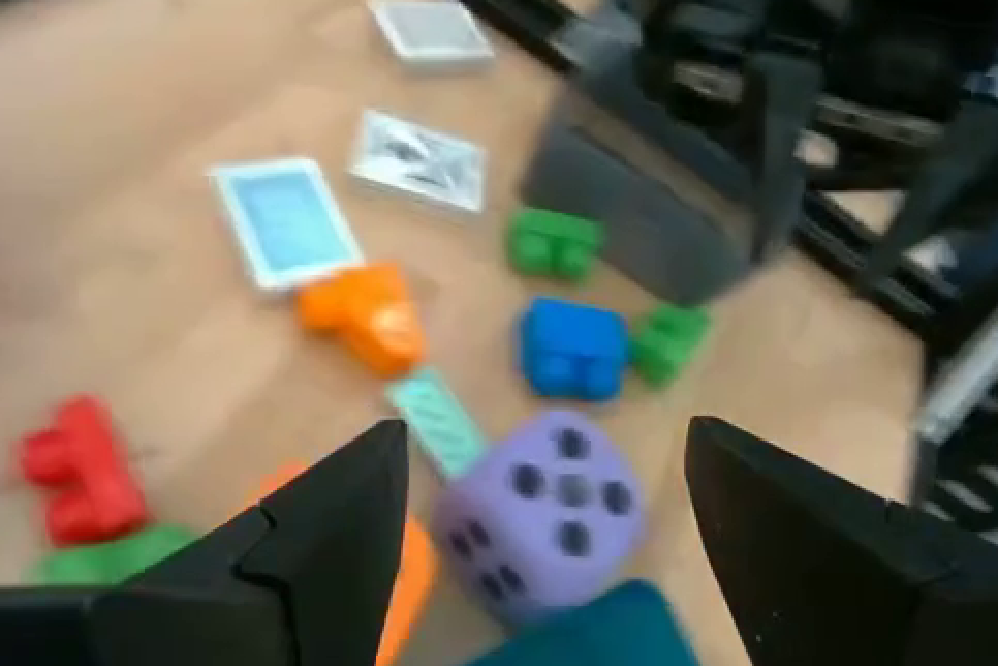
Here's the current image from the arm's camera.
- closest to claw, the blue brick at column 569, row 344 or the green brick at column 672, row 338: The blue brick
